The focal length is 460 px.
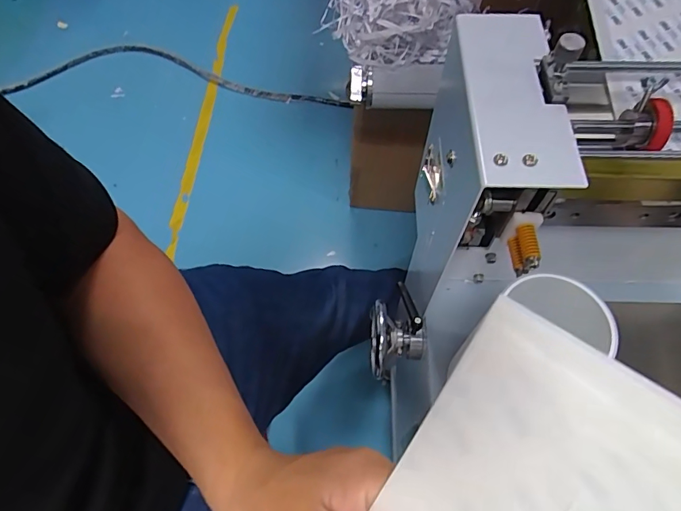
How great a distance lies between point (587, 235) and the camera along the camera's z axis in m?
0.439

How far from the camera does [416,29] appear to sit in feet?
2.376

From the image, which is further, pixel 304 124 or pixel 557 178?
pixel 304 124

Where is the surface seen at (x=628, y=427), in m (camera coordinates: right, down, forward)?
(0.099, 0.059, 0.158)

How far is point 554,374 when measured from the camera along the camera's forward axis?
0.562ft

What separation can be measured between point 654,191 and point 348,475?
30.8 cm

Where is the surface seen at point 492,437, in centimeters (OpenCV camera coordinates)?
(6.2, 7.4, 18.6)

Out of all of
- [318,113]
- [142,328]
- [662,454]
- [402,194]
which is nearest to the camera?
[662,454]

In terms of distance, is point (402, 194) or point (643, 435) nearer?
point (643, 435)

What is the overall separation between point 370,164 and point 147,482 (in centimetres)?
87.8

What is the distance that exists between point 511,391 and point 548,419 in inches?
0.64

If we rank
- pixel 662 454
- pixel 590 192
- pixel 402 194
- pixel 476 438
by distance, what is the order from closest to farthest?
1. pixel 662 454
2. pixel 476 438
3. pixel 590 192
4. pixel 402 194

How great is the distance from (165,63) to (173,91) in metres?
0.109

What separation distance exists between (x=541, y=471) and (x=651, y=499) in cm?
3.5

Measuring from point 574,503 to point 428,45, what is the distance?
2.544ft

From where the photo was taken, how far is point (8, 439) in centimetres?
23.4

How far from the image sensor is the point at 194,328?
0.314 meters

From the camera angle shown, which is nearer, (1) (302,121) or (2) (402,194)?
(2) (402,194)

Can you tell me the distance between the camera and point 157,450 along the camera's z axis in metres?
0.368

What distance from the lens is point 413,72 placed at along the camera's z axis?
0.795 m

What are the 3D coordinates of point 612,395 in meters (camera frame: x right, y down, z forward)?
(0.095, 0.049, 0.161)

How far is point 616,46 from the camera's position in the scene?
0.467m

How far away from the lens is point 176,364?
28.9cm
